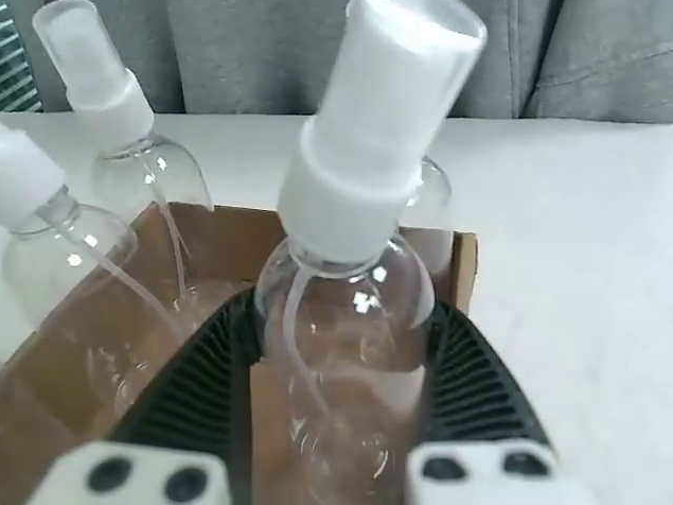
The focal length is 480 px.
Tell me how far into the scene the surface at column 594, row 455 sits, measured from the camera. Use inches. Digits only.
7.4
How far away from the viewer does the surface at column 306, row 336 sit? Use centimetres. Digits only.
11.8
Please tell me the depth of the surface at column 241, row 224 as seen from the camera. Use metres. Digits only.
0.248
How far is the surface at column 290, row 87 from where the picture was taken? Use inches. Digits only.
15.4
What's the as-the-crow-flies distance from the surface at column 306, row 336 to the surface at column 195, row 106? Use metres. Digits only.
0.351
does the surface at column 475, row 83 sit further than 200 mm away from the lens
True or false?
true
